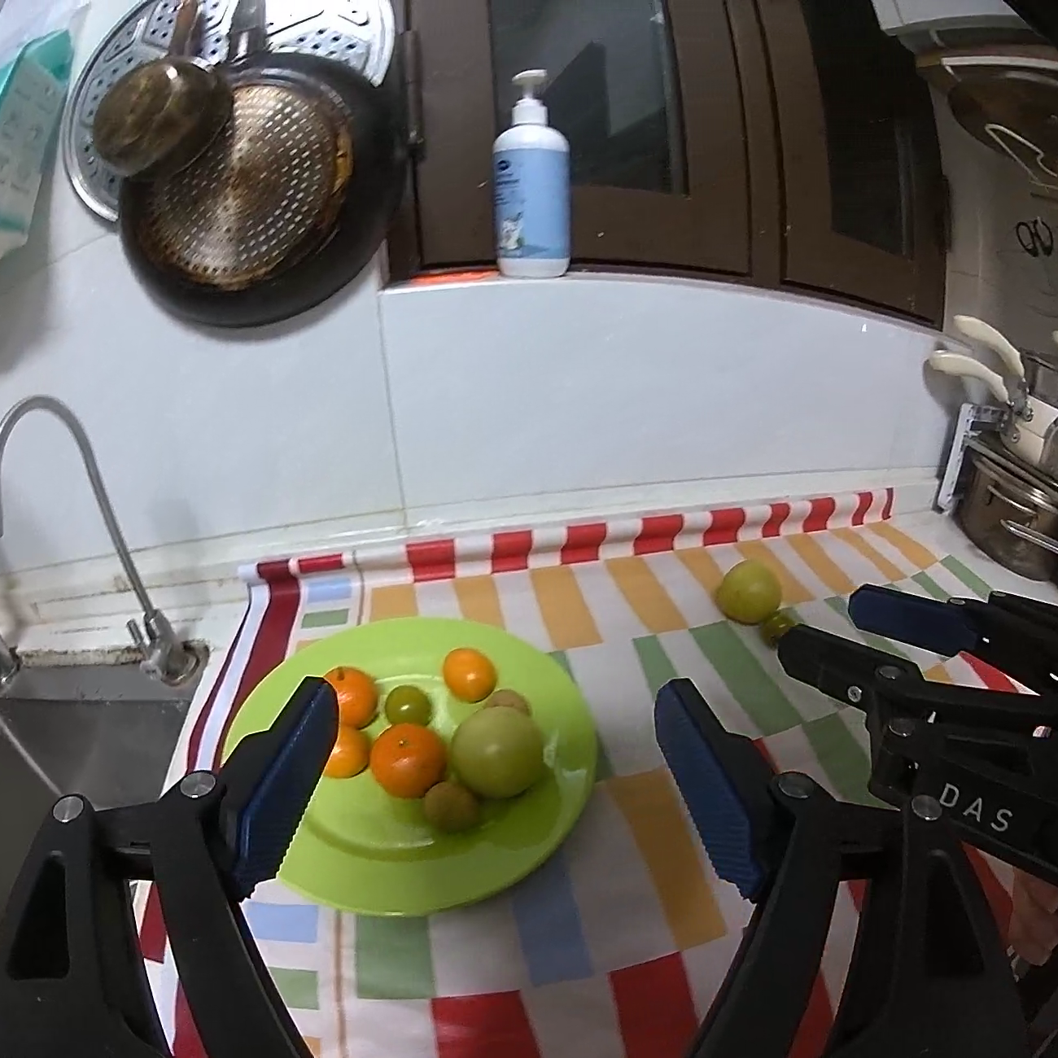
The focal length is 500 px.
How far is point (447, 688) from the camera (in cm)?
32.1
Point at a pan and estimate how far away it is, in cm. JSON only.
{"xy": [242, 203], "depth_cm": 24.1}
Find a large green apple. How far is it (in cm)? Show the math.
Position in the image: (496, 749)
Endpoints: (448, 756), (545, 750)
Size in pixels = sqrt((545 - 448)**2 + (756 - 750)**2) = 97 px
True size ~ 5.0 cm
Distance from the camera = focal length * true size / size in pixels = 500 * 5.0 / 97 = 25.8 cm
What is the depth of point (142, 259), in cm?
24.8
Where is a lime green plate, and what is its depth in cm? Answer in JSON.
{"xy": [421, 863], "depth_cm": 20.9}
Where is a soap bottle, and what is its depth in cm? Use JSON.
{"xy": [531, 211], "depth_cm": 32.2}
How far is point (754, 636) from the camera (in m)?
0.351
